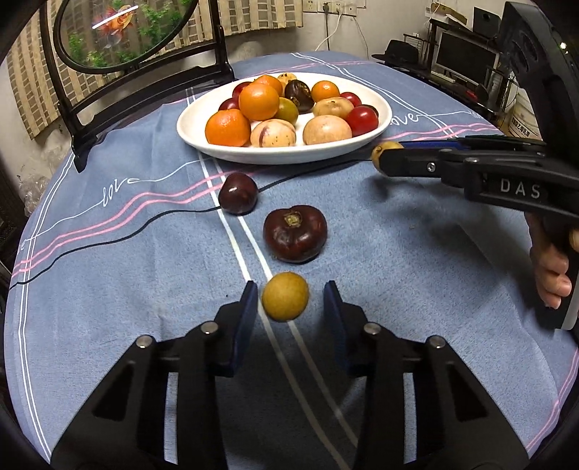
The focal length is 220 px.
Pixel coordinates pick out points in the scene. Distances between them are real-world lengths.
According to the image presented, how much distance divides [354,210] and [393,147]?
0.057 metres

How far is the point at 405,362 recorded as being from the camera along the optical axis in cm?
6.3

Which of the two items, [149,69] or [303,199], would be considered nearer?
[303,199]

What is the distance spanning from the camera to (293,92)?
0.232 m

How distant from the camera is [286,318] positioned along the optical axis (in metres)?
0.113

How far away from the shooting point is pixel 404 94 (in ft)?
1.011

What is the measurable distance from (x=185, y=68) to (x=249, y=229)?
105.0 centimetres

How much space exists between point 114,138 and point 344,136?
0.397 meters

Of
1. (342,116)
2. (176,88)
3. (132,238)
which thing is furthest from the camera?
(176,88)

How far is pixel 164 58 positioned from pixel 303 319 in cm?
47.6

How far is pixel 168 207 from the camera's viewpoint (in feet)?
0.549

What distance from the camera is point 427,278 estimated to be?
128 mm

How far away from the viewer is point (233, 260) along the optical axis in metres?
0.143

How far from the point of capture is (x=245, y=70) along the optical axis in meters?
0.421

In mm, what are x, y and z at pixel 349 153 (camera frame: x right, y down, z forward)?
(59, -75, 208)

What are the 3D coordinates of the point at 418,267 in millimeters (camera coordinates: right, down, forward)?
(89, 26, 134)

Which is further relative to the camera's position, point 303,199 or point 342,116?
point 342,116

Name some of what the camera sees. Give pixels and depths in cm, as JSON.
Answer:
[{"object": "small yellow round fruit", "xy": [285, 296], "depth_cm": 11.0}]
